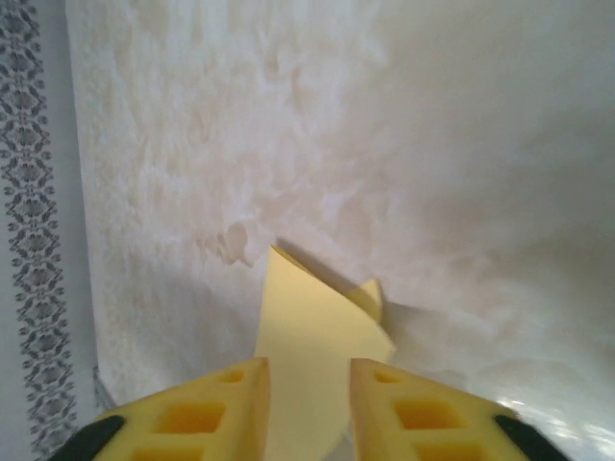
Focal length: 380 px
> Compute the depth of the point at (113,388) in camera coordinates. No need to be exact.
0.58 m
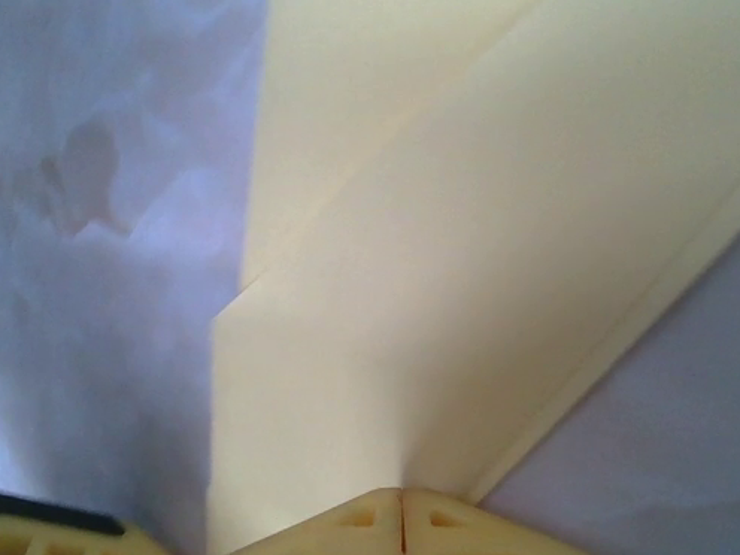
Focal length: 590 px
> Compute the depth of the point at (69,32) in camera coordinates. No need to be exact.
0.15 m
